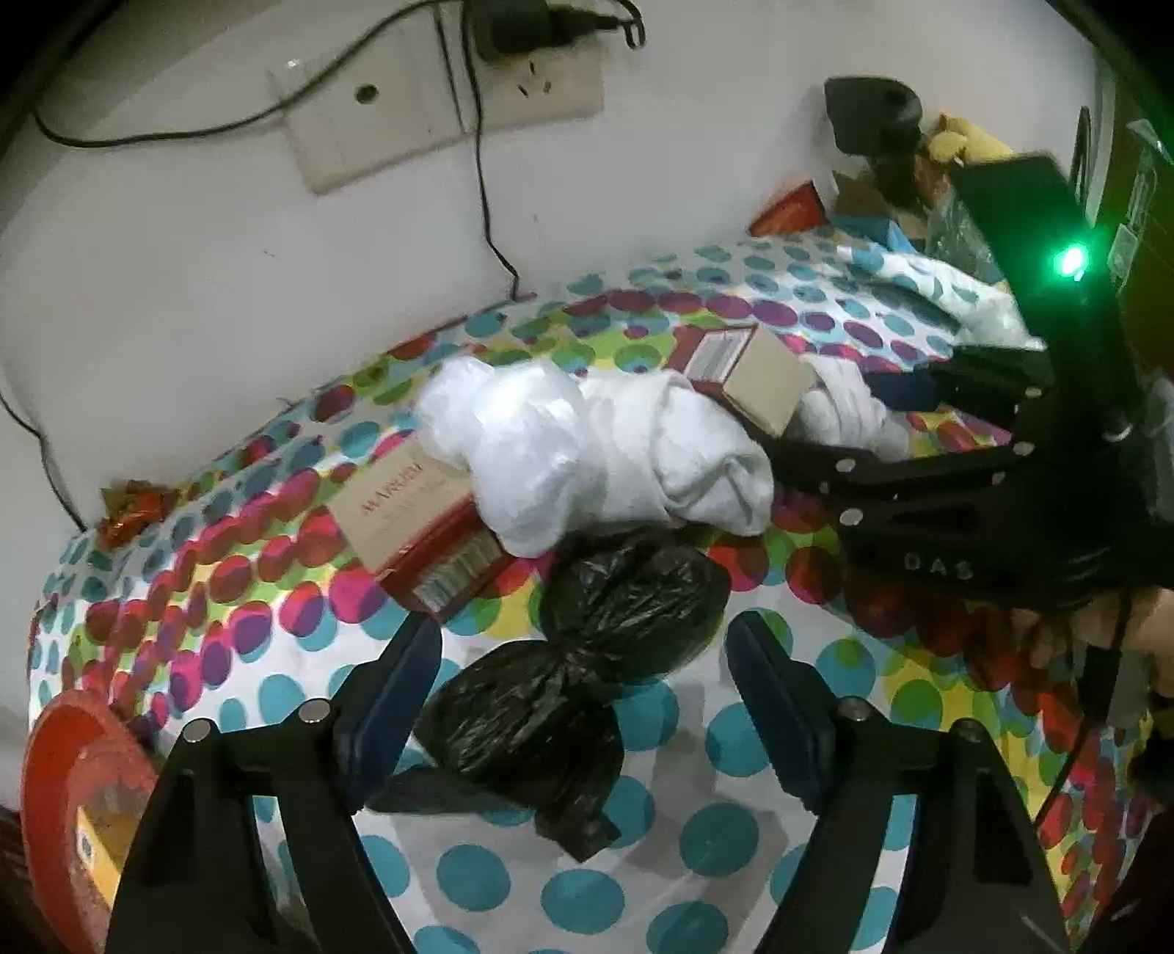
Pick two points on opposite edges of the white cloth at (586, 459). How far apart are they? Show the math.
Actual size ≈ 10.7 cm
Endpoints: (430, 454), (769, 466)
Size in the image = √((769 - 430)² + (466 - 454)²) = 339 px
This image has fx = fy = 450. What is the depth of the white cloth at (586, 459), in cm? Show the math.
Distance from the camera = focal length × actual size / size in the image = 450 × 10.7 / 339 = 14.2 cm
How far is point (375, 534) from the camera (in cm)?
12.6
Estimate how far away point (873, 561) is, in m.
0.104
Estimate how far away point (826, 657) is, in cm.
13.2
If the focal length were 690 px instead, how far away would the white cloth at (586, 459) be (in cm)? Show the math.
Distance from the camera = focal length × actual size / size in the image = 690 × 10.7 / 339 = 21.8 cm
